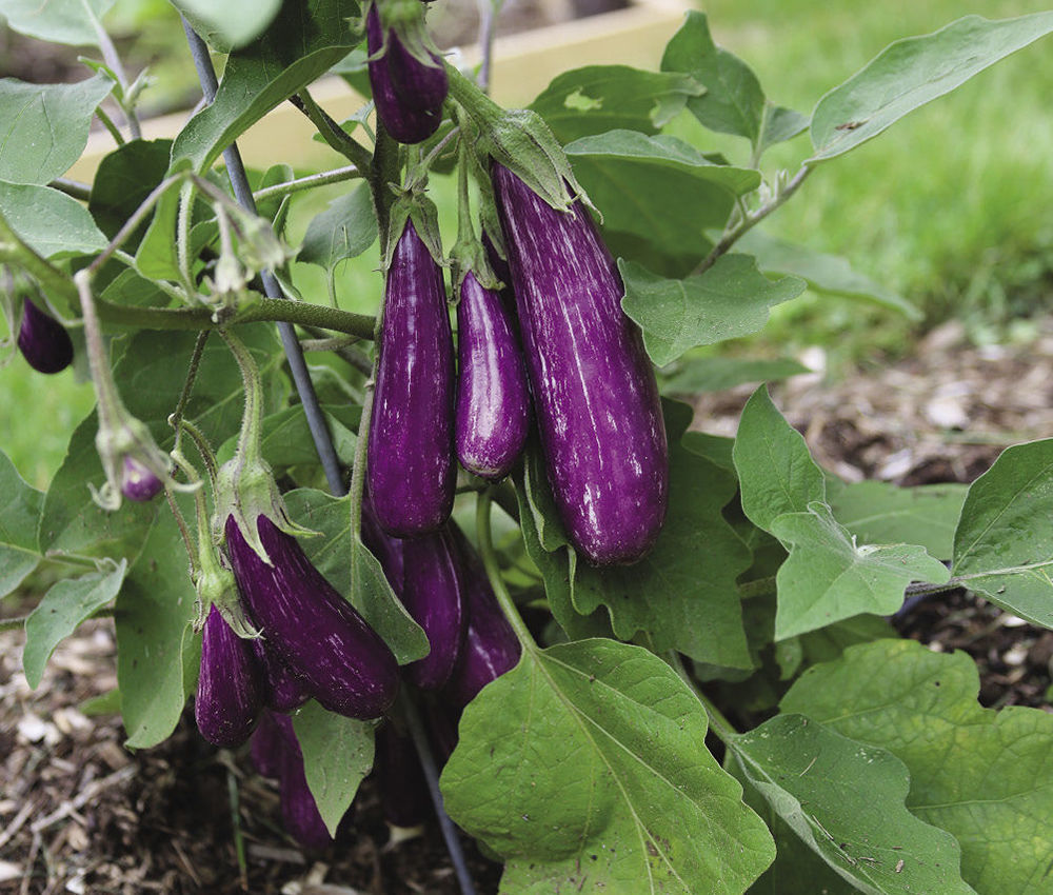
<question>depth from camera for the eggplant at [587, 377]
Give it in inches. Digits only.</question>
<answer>21</answer>
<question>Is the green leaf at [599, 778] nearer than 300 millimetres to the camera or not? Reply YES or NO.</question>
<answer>NO</answer>
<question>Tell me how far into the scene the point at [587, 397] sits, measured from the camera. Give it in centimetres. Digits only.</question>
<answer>53</answer>
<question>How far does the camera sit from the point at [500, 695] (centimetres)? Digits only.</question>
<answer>57</answer>
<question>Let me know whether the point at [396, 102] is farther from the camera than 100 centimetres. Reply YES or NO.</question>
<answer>NO</answer>
